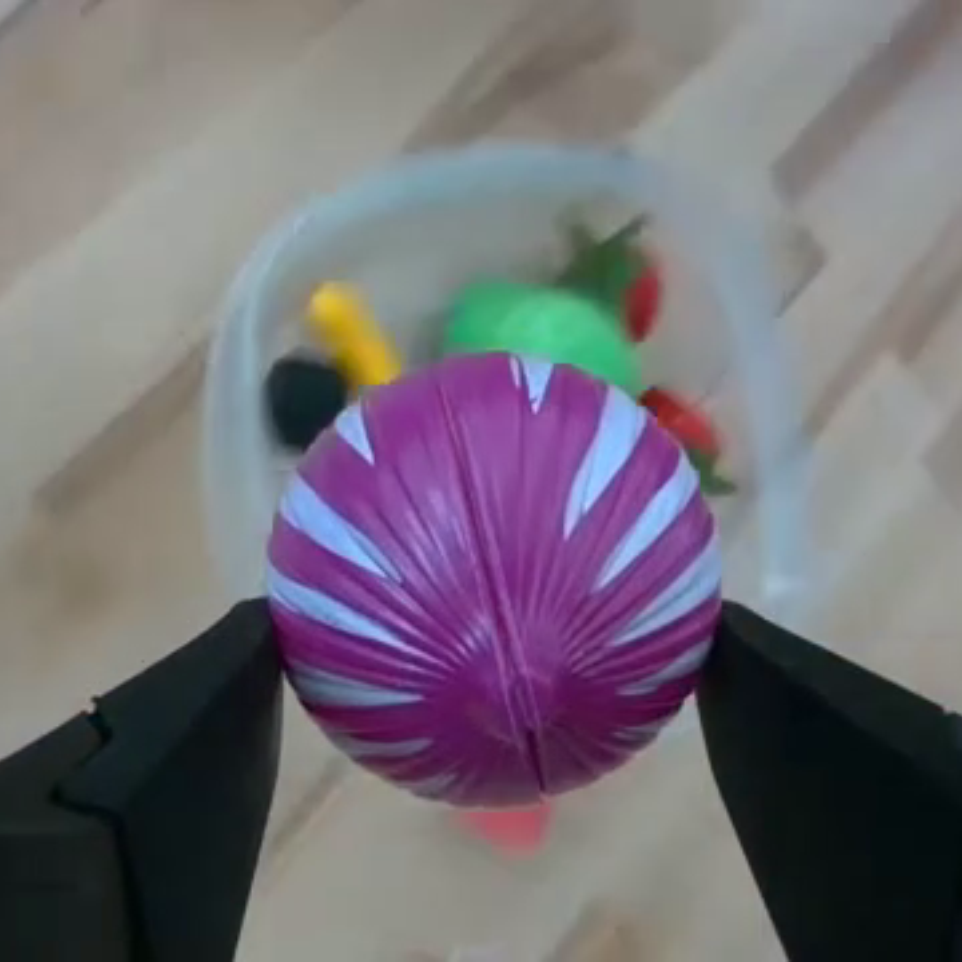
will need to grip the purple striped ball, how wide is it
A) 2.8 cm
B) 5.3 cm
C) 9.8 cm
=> B
